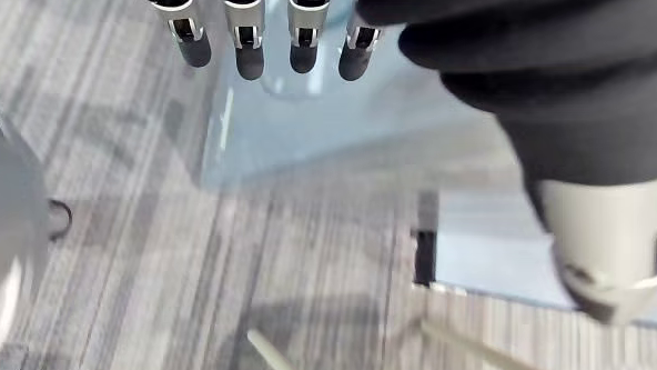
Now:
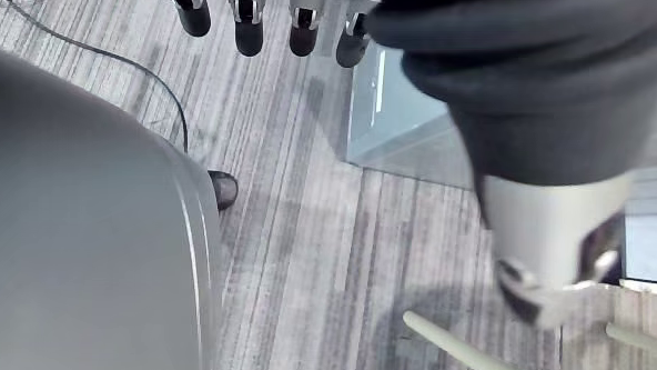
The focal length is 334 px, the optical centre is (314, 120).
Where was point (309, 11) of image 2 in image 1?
moved
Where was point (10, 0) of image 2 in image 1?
out of view
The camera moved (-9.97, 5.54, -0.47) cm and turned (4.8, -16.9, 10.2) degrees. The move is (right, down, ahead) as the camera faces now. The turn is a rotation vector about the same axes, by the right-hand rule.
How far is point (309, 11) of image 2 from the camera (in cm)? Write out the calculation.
Same point in image 1: it moved, so can't triangulate
Depth ≈ 17.3 cm
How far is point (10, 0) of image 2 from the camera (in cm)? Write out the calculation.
Same point in image 1: out of view, so can't triangulate
Depth ≈ 62.7 cm
